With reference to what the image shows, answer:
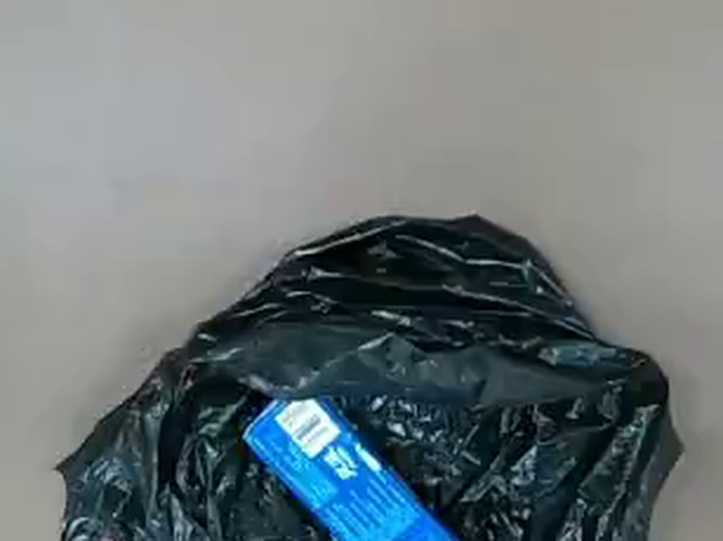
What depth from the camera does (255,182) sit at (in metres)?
0.62

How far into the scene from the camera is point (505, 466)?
615mm

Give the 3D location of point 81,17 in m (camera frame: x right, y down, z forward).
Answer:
(-0.179, -0.160, 0.617)

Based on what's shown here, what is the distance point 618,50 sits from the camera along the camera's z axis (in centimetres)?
60.7

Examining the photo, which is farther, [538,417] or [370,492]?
[538,417]

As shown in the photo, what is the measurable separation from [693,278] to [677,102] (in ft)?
0.39

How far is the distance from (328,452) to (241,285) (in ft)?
0.43

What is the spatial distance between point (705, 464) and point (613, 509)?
0.09m

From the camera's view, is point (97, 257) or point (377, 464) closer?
point (377, 464)

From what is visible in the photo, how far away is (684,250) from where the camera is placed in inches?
24.20

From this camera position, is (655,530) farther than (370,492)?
Yes

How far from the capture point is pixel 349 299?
22.92 inches

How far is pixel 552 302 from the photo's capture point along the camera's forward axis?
23.01 inches

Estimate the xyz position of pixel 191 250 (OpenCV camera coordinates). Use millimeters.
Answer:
(-113, -12, 625)

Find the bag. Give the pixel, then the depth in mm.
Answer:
(523, 436), 615 mm

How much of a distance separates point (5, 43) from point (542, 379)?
405 millimetres

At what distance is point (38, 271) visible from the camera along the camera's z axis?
24.84 inches

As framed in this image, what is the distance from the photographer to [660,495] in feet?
2.06
